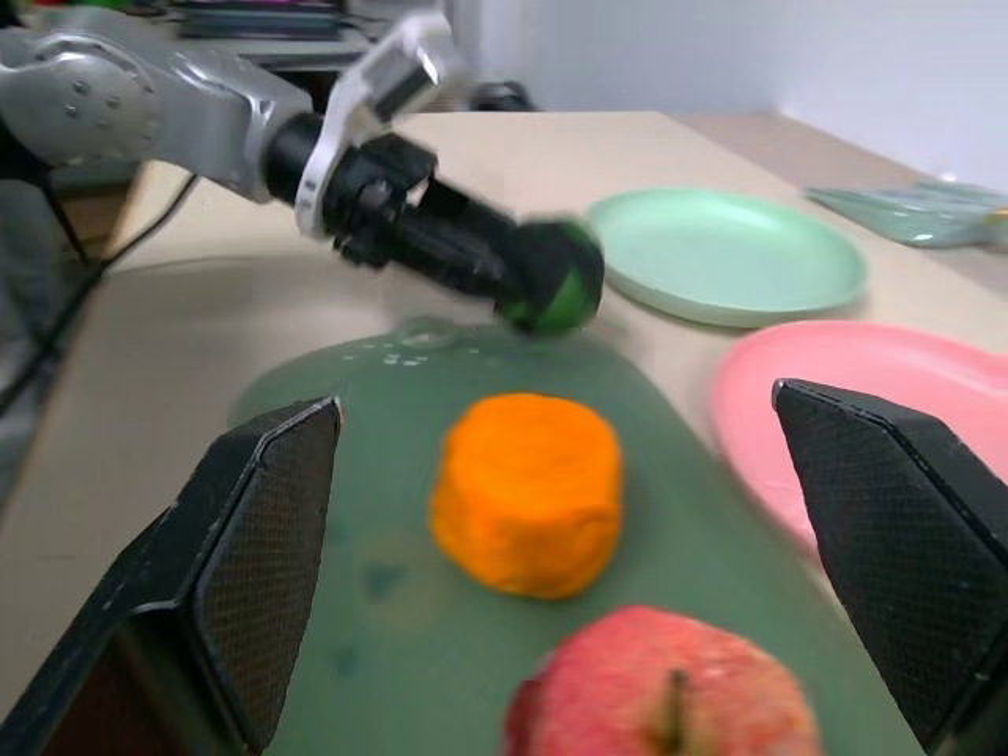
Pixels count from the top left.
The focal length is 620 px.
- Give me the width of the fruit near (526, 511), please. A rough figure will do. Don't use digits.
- Six centimetres
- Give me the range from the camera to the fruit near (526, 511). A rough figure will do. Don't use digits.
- Nineteen centimetres
